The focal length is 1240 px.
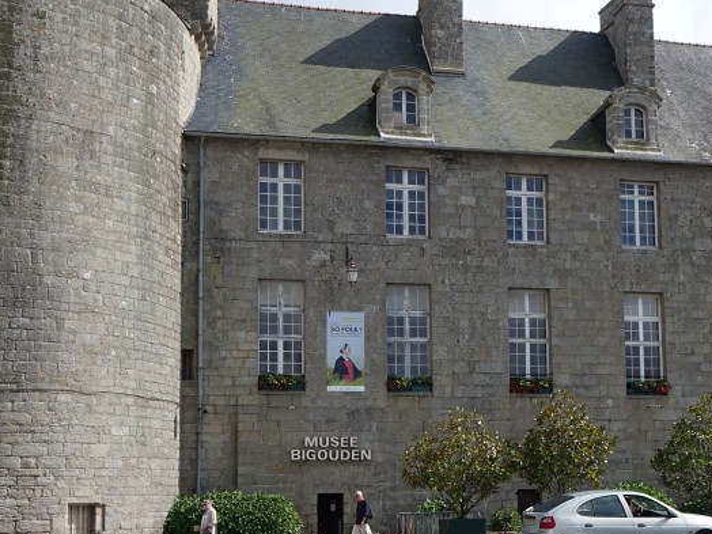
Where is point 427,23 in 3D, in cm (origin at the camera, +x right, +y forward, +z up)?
(205, 3564, 690)

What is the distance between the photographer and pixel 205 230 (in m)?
31.3

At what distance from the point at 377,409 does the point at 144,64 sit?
1003 cm

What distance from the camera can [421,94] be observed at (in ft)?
108

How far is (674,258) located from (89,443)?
53.9ft

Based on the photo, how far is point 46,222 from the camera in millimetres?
26942

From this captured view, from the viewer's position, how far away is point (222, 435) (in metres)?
30.4

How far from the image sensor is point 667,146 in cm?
3446

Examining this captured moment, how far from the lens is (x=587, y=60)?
122 feet

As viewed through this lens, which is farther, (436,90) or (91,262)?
(436,90)

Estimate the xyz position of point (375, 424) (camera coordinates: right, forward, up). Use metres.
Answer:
(0.50, 30.97, -3.97)

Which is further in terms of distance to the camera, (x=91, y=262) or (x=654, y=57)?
(x=654, y=57)

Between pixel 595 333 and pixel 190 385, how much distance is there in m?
10.7

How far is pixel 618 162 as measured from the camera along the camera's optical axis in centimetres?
3360

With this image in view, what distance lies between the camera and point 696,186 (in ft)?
112

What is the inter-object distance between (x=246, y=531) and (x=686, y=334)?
13.3 metres

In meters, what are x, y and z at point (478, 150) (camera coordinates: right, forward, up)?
(3.25, 32.61, 3.06)

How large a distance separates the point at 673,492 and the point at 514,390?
4874 mm

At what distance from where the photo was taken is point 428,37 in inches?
1401

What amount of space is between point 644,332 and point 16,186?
16.7 metres
